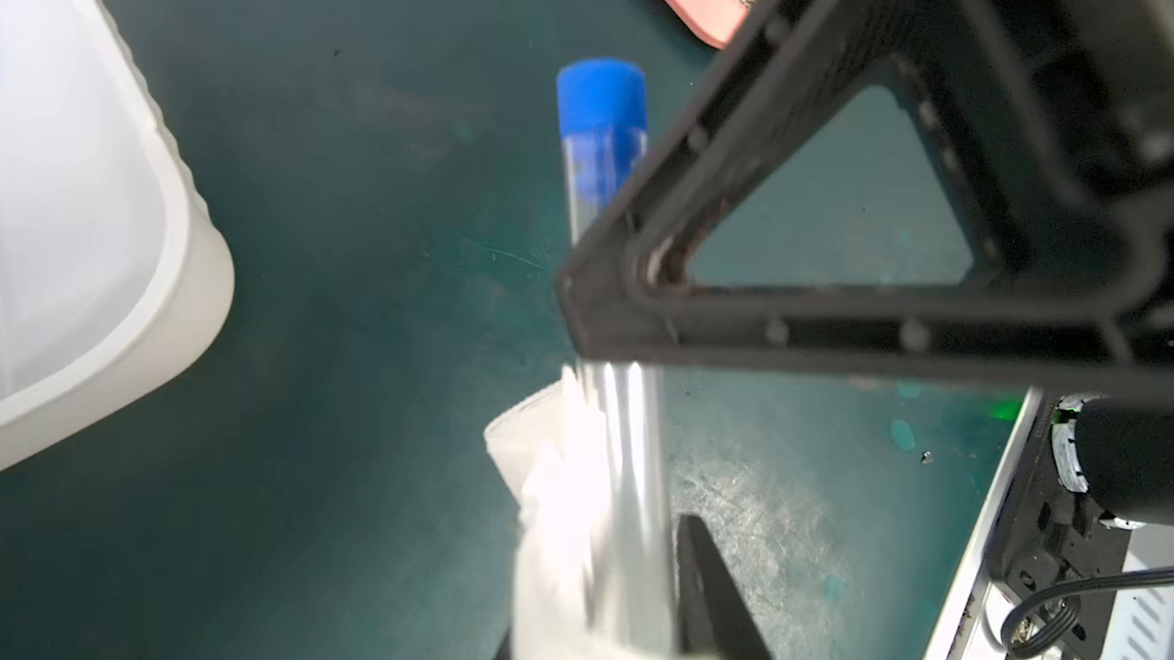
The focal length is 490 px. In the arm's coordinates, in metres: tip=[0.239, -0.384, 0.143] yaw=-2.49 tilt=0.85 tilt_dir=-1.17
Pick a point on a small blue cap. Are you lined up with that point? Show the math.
Small blue cap: at (600, 84)
Where the gripper would land if it went straight down: (629, 553)
Offset right in the picture: about -0.015 m
Offset up in the picture: about 0.069 m
Picture right, in the arm's axes = (cos(yaw), sin(yaw)) = (cos(-2.49), sin(-2.49)) = (-0.795, -0.606)
Picture up, in the arm's axes = (-sin(yaw), cos(yaw)) = (0.606, -0.795)
Move = offset right * picture right + offset up * picture up = -0.015 * (-0.795, -0.606) + 0.069 * (0.606, -0.795) = (0.054, -0.046) m
Goal = tip + move = (0.239, -0.384) + (0.054, -0.046) = (0.293, -0.430) m
Length of the move = sqrt(0.054^2 + (-0.046)^2) = 0.071 m
Lined up (within 0.02 m)? 0.071 >= 0.02, so no
